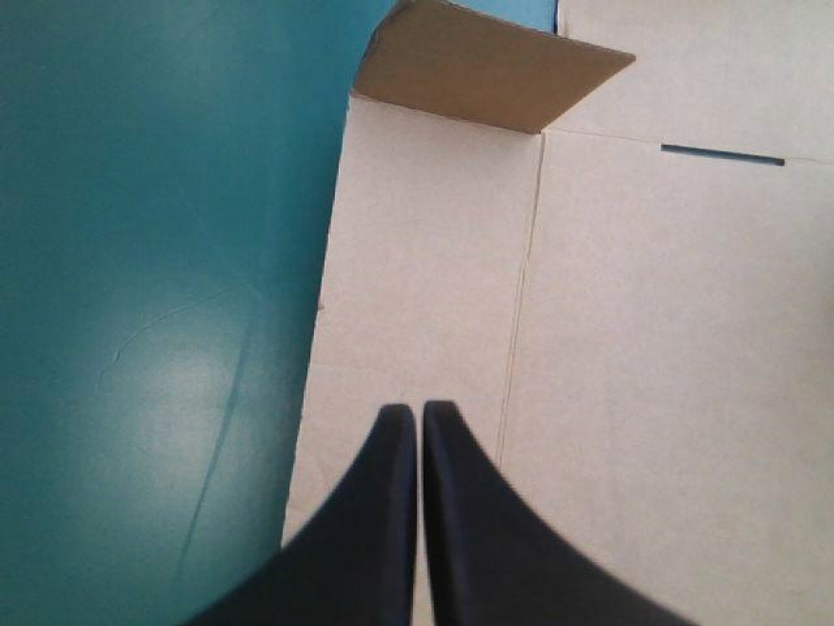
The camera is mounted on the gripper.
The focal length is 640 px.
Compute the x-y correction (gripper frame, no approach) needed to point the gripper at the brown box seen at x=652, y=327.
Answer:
right 11.6 cm and down 6.0 cm
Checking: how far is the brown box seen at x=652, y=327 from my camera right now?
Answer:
about 31.3 cm
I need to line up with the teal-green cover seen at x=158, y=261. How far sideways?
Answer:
left 13.1 cm
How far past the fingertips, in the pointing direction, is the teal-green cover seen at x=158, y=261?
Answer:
about 21.8 cm
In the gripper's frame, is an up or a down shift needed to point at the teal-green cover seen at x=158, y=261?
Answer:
down
